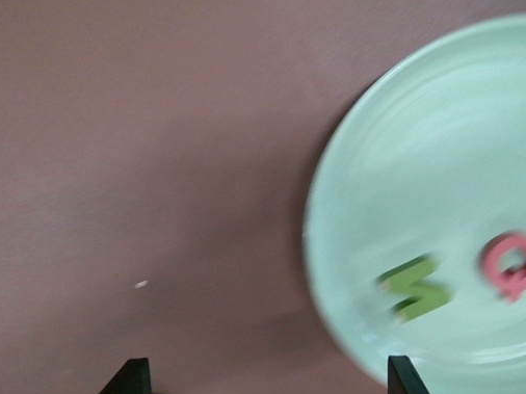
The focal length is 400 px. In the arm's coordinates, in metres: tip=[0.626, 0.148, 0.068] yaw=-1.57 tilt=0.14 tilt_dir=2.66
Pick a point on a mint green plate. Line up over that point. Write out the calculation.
Mint green plate: pixel (491, 136)
Going straight down, the gripper lands at: (283, 289)
Gap right in the picture ≈ 0.108 m
Gap up in the picture ≈ 0.087 m
Picture right, in the arm's axes = (cos(yaw), sin(yaw)) = (cos(-1.57), sin(-1.57)) = (0.001, -1.000)
Picture up, in the arm's axes = (-sin(yaw), cos(yaw)) = (1.000, 0.001)
Move = gap right * picture right + gap up * picture up = 0.108 * (0.001, -1.000) + 0.087 * (1.000, 0.001) = (0.087, -0.108) m
Target = tip + move = (0.626, 0.148) + (0.087, -0.108) = (0.713, 0.040) m
Length of the move = sqrt(0.087^2 + (-0.108)^2) = 0.139 m
Already lined up (within 0.02 m)? 0.139 >= 0.02, so no
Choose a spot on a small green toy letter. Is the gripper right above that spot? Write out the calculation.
Small green toy letter: pixel (404, 278)
Going straight down, the gripper lands at: (283, 289)
Gap right in the picture ≈ 0.067 m
Gap up in the picture ≈ 0.011 m
Picture right, in the arm's axes = (cos(yaw), sin(yaw)) = (cos(-1.57), sin(-1.57)) = (0.001, -1.000)
Picture up, in the arm's axes = (-sin(yaw), cos(yaw)) = (1.000, 0.001)
Move = gap right * picture right + gap up * picture up = 0.067 * (0.001, -1.000) + 0.011 * (1.000, 0.001) = (0.011, -0.067) m
Target = tip + move = (0.626, 0.148) + (0.011, -0.067) = (0.637, 0.081) m
Length of the move = sqrt(0.011^2 + (-0.067)^2) = 0.068 m
Lined up (within 0.02 m)? 0.068 >= 0.02, so no
